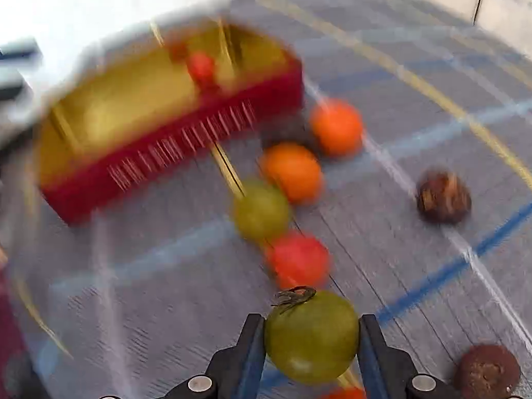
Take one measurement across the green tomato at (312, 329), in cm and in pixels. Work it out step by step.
Real size ≈ 3.6 cm
Endpoints: (302, 383), (320, 290)
Size in the image = √((320 − 302)² + (383 − 290)²) = 95 px
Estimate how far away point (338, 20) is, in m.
0.410
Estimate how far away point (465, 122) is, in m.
0.269
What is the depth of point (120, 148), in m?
0.186
